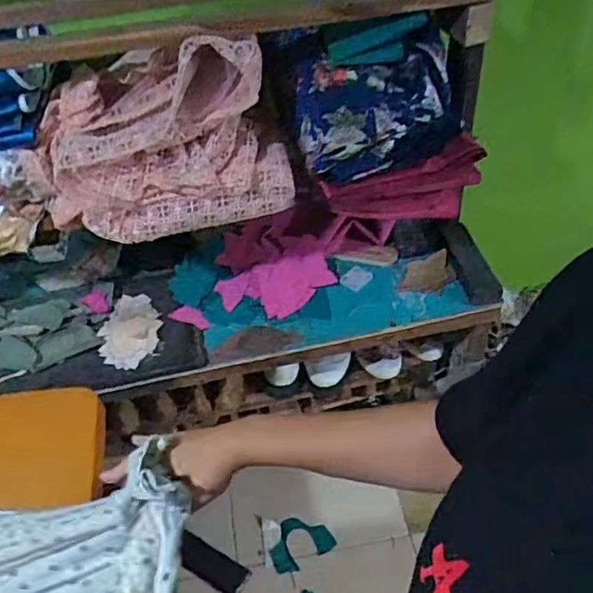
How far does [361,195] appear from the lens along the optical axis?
0.79 metres

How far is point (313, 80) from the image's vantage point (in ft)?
2.52

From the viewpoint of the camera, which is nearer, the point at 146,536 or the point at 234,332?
the point at 146,536

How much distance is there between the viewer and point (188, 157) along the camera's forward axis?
0.76 meters

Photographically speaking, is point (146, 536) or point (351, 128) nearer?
point (146, 536)

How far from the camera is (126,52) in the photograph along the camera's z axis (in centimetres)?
72.1

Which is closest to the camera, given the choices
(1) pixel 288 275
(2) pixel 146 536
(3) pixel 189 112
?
(2) pixel 146 536

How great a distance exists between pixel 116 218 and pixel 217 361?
0.31 meters

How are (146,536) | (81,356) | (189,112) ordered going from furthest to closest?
(81,356), (189,112), (146,536)

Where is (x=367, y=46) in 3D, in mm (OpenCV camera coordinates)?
(89, -316, 738)

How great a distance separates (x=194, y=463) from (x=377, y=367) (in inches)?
27.91

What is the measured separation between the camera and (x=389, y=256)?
42.27 inches

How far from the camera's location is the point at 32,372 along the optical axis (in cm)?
93.4

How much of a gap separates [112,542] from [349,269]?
25.91 inches

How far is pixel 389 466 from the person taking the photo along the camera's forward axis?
48.8 centimetres

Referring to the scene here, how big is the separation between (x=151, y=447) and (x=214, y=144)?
43.1 cm

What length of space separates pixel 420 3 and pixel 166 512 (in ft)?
2.11

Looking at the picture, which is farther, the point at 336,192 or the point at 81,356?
the point at 81,356

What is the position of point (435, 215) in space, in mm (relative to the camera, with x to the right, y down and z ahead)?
(206, -120, 866)

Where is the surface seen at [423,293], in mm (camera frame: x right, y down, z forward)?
(221, -5, 1017)

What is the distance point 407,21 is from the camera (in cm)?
72.1

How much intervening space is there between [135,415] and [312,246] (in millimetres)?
474

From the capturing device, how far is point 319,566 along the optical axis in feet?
4.34
